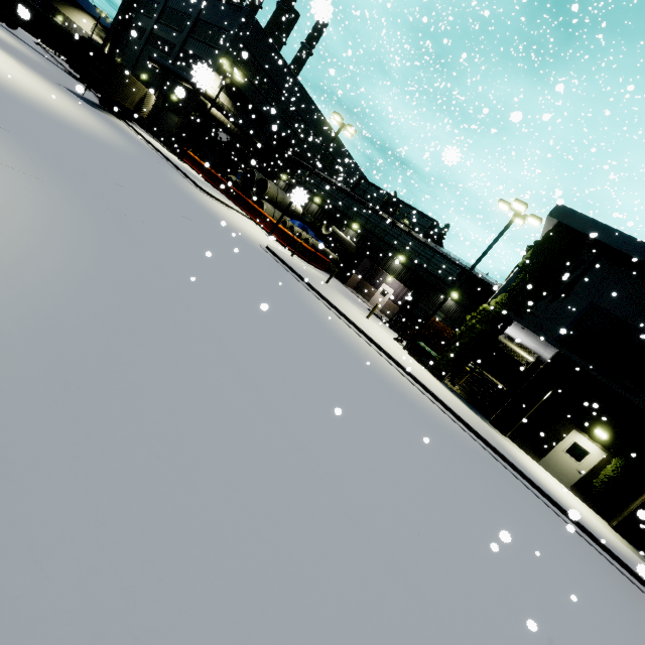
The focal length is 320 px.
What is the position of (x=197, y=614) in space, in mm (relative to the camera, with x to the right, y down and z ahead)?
(-929, 2161, 2389)

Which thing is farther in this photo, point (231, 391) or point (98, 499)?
point (231, 391)

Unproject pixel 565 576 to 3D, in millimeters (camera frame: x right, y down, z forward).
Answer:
(5486, 5736, 7270)

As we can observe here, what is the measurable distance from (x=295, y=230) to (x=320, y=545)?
27.9 meters

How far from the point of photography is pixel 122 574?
2309 millimetres

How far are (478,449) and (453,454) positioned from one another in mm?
3056

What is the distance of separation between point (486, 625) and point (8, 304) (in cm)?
714

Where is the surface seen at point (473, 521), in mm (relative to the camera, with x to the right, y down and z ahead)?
(3093, 4086, 6621)

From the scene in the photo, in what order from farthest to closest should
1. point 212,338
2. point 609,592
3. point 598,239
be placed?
point 598,239 → point 609,592 → point 212,338

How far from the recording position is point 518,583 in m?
5.71

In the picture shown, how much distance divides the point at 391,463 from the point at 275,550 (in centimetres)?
381

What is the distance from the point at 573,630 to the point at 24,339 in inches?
368

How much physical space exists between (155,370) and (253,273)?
8689mm

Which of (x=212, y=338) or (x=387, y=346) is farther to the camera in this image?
(x=387, y=346)

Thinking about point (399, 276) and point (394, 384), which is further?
point (399, 276)

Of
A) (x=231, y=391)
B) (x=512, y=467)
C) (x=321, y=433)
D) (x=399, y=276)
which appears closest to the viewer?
(x=231, y=391)

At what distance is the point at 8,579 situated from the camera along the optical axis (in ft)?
6.35

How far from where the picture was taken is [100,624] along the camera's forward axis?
2029mm

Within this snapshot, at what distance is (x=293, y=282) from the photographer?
16.5 meters

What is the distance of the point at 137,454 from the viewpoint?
10.4ft

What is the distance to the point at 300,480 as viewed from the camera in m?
4.33

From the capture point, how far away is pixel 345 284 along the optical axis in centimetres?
3250

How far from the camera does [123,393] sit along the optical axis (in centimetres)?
366
